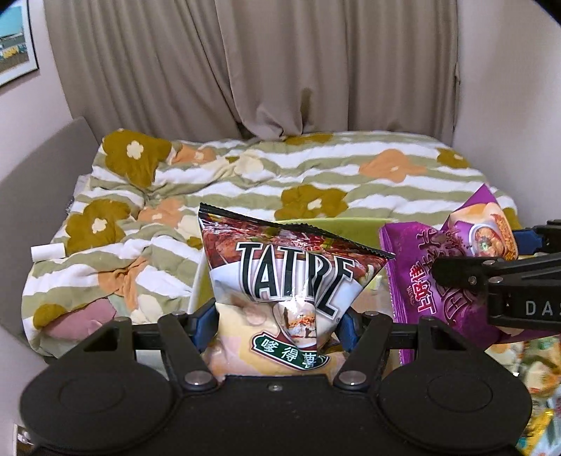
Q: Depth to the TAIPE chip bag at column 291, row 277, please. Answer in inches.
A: 4.6 inches.
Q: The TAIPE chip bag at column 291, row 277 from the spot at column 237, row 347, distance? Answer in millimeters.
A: 40 millimeters.
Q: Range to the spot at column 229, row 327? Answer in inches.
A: 4.4 inches.
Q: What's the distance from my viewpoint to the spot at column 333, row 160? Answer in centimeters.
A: 99.7 centimeters.
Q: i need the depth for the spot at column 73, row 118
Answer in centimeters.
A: 102.7 centimeters.
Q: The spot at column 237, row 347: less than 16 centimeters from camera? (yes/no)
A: Yes.
